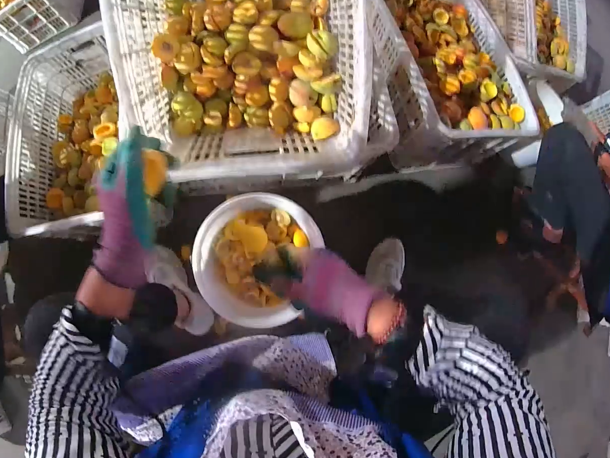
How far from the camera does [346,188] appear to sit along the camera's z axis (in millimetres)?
851

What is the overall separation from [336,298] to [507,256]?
0.86m

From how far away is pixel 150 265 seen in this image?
728 mm

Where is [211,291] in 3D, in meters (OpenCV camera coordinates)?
(-0.183, 0.123, 0.581)

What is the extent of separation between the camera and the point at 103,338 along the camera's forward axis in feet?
0.83

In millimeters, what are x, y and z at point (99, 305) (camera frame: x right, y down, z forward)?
(-204, 75, 254)

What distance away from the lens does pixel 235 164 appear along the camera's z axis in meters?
0.47

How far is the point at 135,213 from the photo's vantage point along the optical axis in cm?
26.2

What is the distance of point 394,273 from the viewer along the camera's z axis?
756mm

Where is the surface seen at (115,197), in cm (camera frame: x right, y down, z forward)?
(-17.7, -3.2, 25.4)

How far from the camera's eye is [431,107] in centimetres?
56.9

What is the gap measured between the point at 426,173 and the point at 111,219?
832mm

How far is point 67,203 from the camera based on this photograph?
2.044 ft

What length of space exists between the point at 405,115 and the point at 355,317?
562 millimetres

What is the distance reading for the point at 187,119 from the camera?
1.832ft

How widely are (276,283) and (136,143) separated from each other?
20.4 cm
